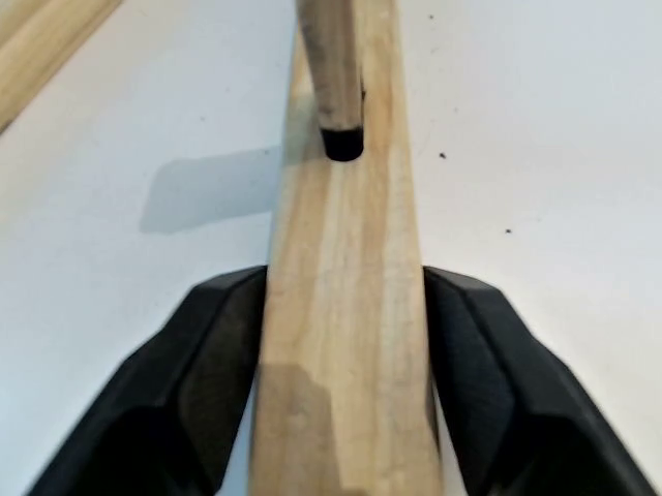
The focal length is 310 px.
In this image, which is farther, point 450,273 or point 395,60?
point 395,60

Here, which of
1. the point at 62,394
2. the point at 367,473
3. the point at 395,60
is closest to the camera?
the point at 367,473

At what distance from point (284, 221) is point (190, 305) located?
0.120 ft

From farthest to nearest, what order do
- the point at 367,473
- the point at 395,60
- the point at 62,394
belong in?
the point at 395,60 > the point at 62,394 > the point at 367,473

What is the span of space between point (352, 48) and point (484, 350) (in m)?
0.068

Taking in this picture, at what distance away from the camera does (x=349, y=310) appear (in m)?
0.081

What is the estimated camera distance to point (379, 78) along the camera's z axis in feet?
0.365

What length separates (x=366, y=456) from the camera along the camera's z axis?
69mm

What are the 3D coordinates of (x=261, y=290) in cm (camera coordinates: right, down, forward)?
(-2.0, 0.8, 8.6)

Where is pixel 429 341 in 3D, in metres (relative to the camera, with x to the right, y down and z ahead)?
(0.026, 0.021, 0.085)

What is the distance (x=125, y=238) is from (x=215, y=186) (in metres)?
0.035

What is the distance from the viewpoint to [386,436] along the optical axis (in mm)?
70

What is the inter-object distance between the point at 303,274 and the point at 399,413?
0.137 feet

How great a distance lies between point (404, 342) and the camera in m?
0.078

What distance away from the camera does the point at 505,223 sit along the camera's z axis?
0.340 feet

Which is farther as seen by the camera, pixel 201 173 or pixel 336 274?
pixel 201 173

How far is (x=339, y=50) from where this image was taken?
66 mm

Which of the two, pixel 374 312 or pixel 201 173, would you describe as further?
pixel 201 173

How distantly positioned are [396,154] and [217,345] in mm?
76

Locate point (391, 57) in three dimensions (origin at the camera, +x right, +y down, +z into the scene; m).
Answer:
(0.020, -0.075, 0.114)

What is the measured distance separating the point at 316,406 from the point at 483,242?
72mm

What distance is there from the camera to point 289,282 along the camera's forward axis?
0.086 m

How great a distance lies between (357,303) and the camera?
0.082 m
